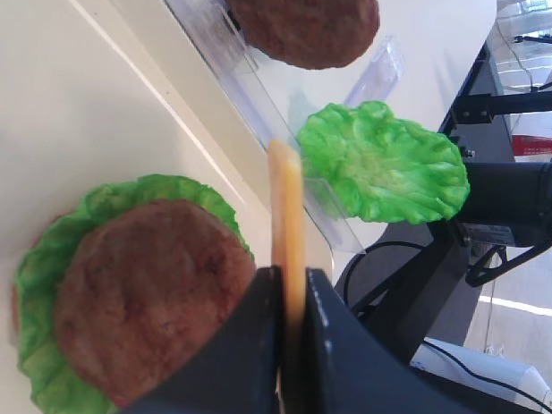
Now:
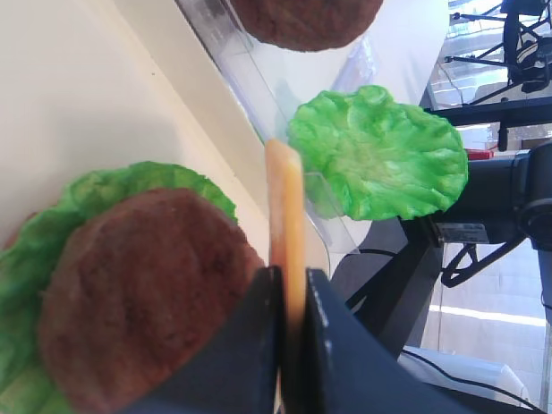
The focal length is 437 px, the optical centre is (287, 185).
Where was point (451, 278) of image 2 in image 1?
[477, 277]
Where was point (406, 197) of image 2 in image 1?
[412, 203]
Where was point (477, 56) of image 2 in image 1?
[551, 36]
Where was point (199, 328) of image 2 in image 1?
[191, 319]
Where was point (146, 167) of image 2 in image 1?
[152, 180]
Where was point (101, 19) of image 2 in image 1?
[121, 47]
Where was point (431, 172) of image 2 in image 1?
[434, 182]
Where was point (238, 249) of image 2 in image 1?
[231, 252]
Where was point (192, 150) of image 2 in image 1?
[203, 158]
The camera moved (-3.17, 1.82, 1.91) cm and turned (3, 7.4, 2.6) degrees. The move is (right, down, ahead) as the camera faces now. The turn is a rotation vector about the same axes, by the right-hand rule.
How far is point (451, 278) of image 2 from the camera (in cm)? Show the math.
Same point in image 1: (477, 277)
Lens distortion: small
Corrected for the turn = (477, 277) rotated by (-3, -7.4, -2.6) degrees = (419, 289)
Parallax in x = 419 - 451 = -32 px
Pixels from centre = 419 - 287 = 132 px
Depth = (focal length * move right - pixels from centre * move ahead) / parallax = (437 * (-3.17) - 132 * 1.91) / (-32) = (-1385.29 - 252.12) / (-32) = -1637.41 / (-32) = 51.2 cm
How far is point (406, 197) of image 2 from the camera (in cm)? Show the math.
Same point in image 1: (412, 203)
Lens distortion: small
Corrected for the turn = (412, 203) rotated by (-3, -7.4, -2.6) degrees = (354, 221)
Parallax in x = 354 - 406 = -52 px
Pixels from centre = 354 - 287 = 67 px
Depth = (focal length * move right - pixels from centre * move ahead) / parallax = (437 * (-3.17) - 67 * 1.91) / (-52) = (-1385.29 - 127.97) / (-52) = -1513.26 / (-52) = 29.1 cm
